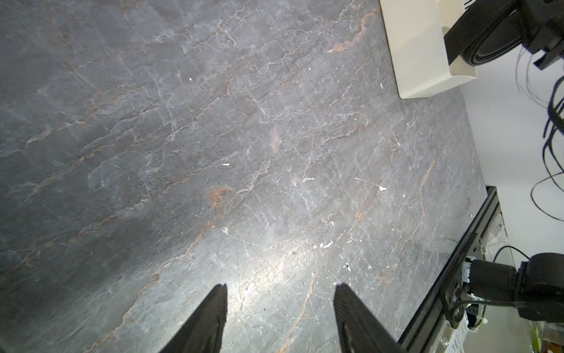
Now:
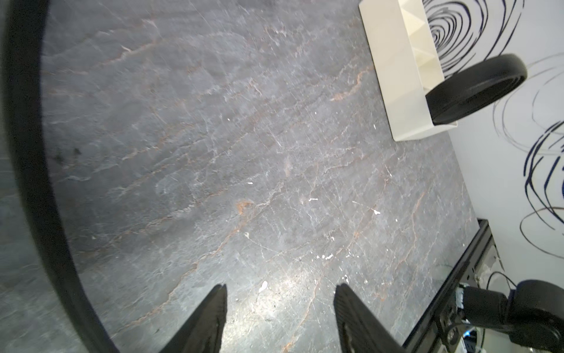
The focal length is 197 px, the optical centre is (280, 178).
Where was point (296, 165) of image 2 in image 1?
[286, 138]
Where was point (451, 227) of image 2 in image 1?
[459, 198]
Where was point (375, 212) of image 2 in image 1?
[381, 188]
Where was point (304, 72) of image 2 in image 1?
[293, 13]
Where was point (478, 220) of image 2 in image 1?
[487, 187]
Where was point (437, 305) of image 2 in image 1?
[443, 281]
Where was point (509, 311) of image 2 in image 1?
[521, 287]
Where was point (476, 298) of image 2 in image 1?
[483, 272]
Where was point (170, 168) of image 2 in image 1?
[108, 151]
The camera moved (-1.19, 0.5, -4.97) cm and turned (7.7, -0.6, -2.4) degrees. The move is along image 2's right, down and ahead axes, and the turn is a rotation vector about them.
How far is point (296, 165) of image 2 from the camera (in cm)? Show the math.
Match in image 1: (286, 138)
Lens distortion: small
With the camera's turn undone = (286, 138) rotated by (-7.7, 0.6, 2.4) degrees = (289, 165)
Parallax in x = 289 - 296 = -7 px, too small to triangulate
Depth by eye ≈ 26.3 cm
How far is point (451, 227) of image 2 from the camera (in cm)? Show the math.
Match in image 1: (459, 198)
Lens distortion: small
With the camera's turn undone = (459, 198) rotated by (-7.7, 0.6, 2.4) degrees = (466, 234)
Parallax in x = 466 - 451 = 15 px
Pixels from centre = 466 - 280 = 186 px
Depth = (focal length · move right - pixels from centre · move ahead) / parallax = (197 · (-1.19) - 186 · (-4.97)) / 15 = (-234.43 - (-924.42)) / 15 = 689.99 / 15 = 46.0 cm
